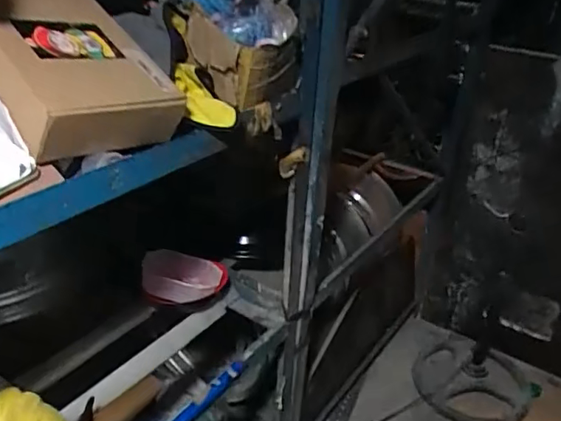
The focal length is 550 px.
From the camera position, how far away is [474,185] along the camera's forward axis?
2.03m

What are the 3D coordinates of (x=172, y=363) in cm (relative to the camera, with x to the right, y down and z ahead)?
(-38.4, 54.4, 191.9)

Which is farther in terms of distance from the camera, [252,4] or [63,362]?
[63,362]

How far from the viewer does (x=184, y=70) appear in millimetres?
924

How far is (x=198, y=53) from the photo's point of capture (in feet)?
3.20

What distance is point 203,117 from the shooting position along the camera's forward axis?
82.5 cm

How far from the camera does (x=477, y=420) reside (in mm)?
1986

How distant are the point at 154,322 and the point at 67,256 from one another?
1.080 ft

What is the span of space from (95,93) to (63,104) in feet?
0.17

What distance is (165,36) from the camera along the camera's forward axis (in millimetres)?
1000

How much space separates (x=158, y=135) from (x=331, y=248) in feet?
4.59

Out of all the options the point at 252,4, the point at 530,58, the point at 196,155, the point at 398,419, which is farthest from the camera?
the point at 398,419

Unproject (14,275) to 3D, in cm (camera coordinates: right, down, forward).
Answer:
(-63.0, 15.5, 127.6)

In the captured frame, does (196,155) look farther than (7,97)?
Yes

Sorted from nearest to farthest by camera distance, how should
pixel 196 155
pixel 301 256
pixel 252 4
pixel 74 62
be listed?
pixel 74 62
pixel 196 155
pixel 252 4
pixel 301 256

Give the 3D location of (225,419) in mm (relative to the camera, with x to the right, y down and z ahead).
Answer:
(-168, 639, 1650)

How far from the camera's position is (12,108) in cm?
63.9

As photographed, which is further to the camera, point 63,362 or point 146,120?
point 63,362

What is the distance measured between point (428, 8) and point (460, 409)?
143.9 cm

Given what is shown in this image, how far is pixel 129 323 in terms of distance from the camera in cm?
135.5

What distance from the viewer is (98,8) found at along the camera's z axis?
840mm

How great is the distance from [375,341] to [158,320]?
1169 millimetres

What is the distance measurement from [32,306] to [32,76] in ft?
2.86
